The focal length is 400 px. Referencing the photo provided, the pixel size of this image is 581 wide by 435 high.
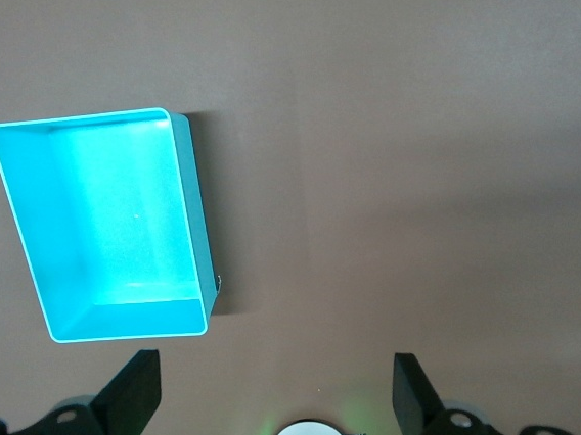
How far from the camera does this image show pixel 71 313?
0.635 m

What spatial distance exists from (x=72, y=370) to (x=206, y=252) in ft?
1.188

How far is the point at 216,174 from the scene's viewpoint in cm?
61.5

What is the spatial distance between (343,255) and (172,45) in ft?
1.319

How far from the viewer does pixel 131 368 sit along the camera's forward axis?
13.5 cm

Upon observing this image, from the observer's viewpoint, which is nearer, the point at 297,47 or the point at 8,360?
the point at 297,47

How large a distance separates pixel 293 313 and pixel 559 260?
0.439 m

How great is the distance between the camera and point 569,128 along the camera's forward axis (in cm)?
56.4

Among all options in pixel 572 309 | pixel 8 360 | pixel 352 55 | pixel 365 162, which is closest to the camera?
pixel 352 55

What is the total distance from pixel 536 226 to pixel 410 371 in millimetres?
587

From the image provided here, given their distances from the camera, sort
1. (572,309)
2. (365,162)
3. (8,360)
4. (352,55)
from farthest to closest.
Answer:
(8,360) > (572,309) > (365,162) > (352,55)

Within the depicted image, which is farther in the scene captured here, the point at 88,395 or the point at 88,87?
the point at 88,395

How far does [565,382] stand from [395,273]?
374mm

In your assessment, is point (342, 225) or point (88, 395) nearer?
point (342, 225)

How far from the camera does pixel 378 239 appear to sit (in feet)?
2.050

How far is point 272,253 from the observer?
642 millimetres

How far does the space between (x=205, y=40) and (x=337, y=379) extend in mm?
590

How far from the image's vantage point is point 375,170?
0.597m

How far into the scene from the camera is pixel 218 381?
2.334 ft

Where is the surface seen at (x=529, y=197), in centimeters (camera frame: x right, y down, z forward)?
(36.6, -3.1, 59.3)

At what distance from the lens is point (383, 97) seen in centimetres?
57.0

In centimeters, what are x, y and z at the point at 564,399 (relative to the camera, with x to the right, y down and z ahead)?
(48.9, 32.6, 68.0)

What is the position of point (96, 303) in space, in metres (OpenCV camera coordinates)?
(-0.332, 0.148, 0.683)
